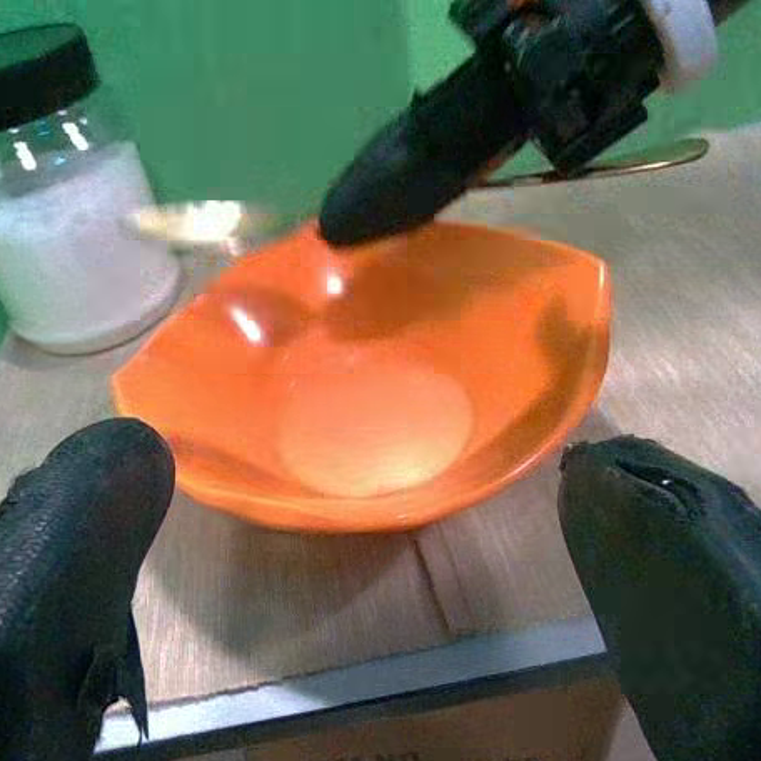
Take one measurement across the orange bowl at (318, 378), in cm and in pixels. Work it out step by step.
Physical size ≈ 17.6 cm
Edges: (112, 381), (603, 375)
Size in the image = √((603 - 112)² + (381 - 375)²) = 491 px
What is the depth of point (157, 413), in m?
0.26
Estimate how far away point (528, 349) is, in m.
0.27
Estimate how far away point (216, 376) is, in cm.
29.1
